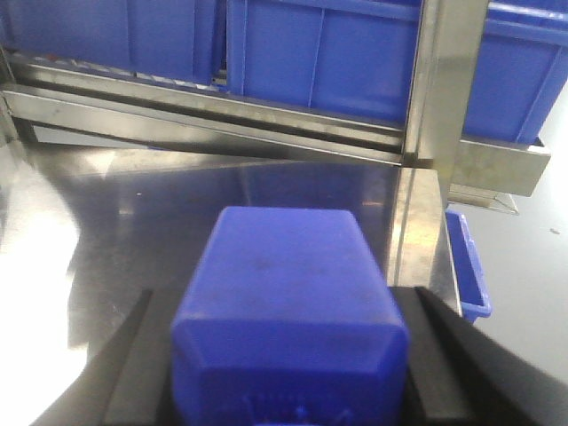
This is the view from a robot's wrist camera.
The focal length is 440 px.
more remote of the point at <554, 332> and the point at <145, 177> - the point at <554, 332>
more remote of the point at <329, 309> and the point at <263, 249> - the point at <263, 249>
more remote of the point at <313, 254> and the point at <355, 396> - the point at <313, 254>
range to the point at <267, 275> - 8.9 centimeters
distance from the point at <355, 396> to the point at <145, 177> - 51.5 centimeters
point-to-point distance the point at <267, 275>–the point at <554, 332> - 141.0 centimeters
